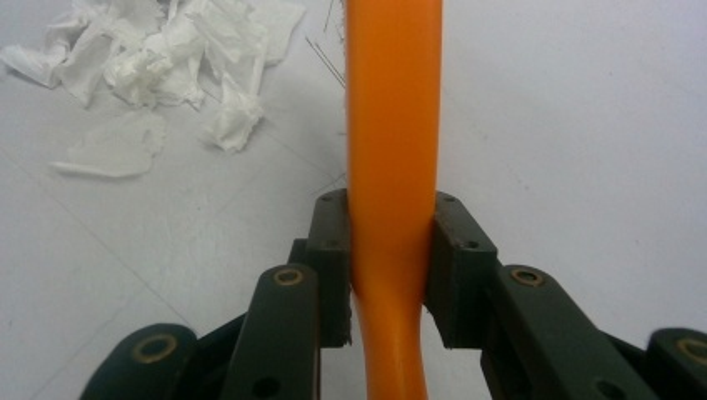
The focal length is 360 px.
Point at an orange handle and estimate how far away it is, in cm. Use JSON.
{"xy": [394, 27], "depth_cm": 7.9}
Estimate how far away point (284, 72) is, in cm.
21.3
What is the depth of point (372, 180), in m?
0.087
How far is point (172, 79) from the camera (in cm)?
20.3
